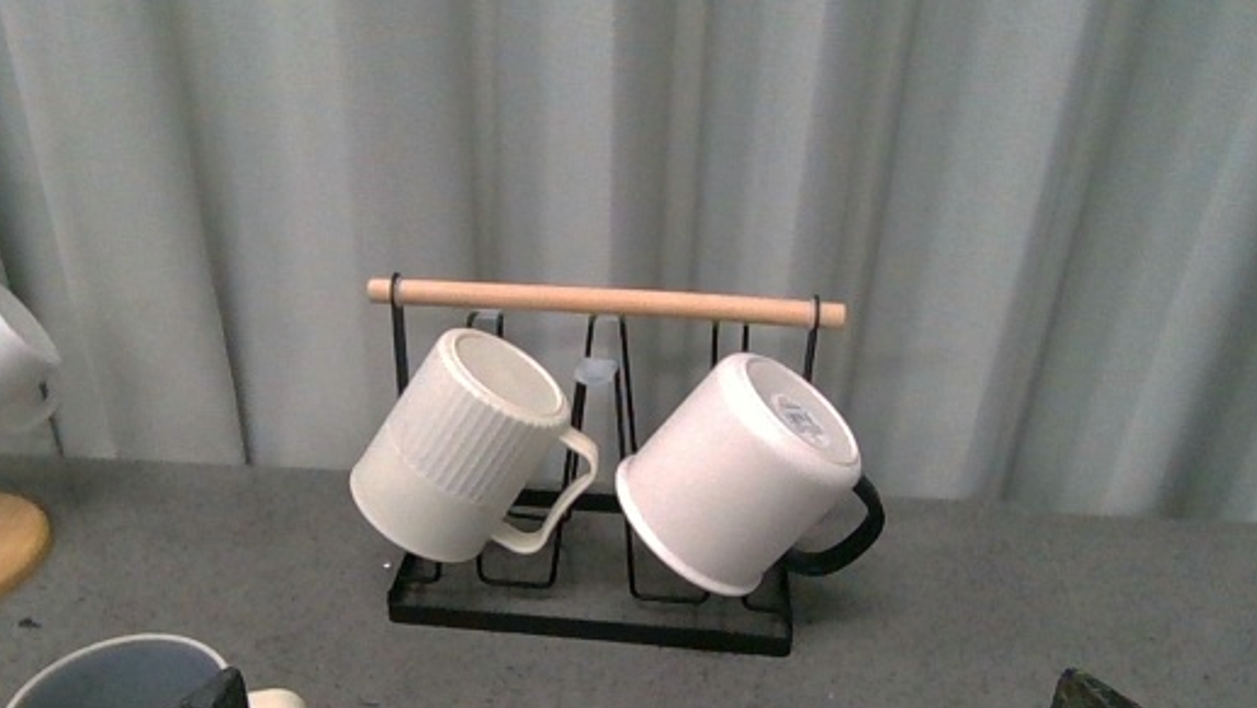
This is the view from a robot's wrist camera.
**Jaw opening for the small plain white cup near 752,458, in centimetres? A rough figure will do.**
11 cm.

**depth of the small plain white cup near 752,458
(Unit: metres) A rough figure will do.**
0.44 m.

